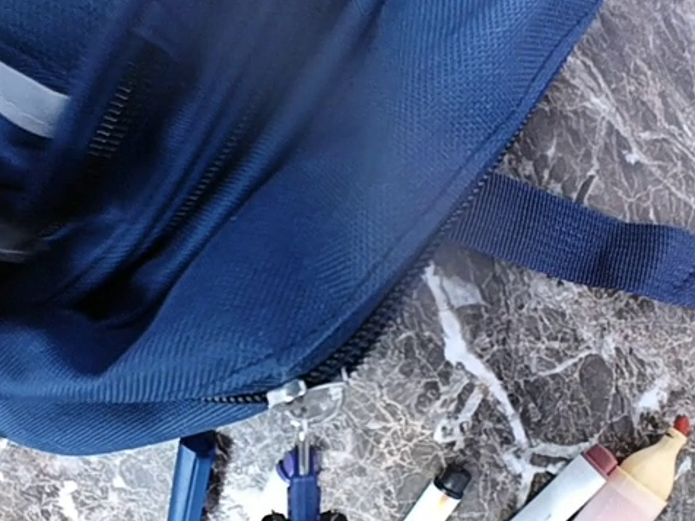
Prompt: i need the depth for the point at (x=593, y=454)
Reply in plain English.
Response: That's 136 mm.

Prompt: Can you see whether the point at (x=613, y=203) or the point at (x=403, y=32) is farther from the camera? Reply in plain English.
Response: I'd go with the point at (x=613, y=203).

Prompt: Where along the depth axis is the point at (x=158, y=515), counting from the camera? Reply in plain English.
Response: The point at (x=158, y=515) sits about 155 mm away.

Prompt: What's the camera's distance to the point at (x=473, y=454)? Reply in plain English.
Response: About 145 mm from the camera.

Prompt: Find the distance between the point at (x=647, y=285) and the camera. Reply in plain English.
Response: The point at (x=647, y=285) sits about 135 mm away.

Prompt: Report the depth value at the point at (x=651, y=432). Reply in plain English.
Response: Estimated at 138 mm.

